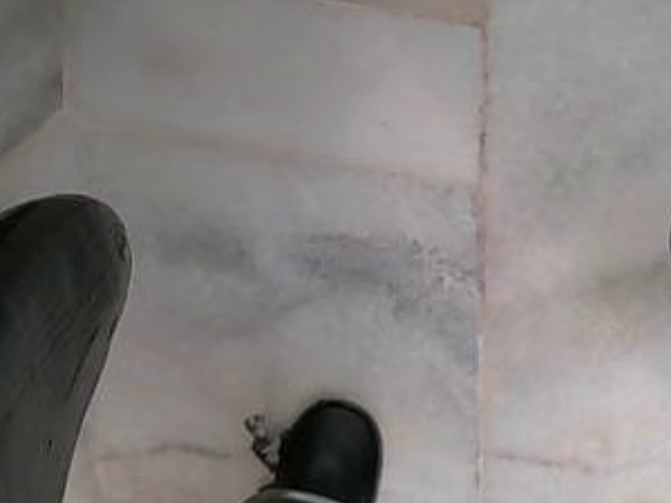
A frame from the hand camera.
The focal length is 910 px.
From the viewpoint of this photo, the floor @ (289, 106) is 63.1 centimetres away.
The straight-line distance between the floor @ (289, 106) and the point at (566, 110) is 19.1 centimetres.
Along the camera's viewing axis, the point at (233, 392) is 62.6 centimetres out.
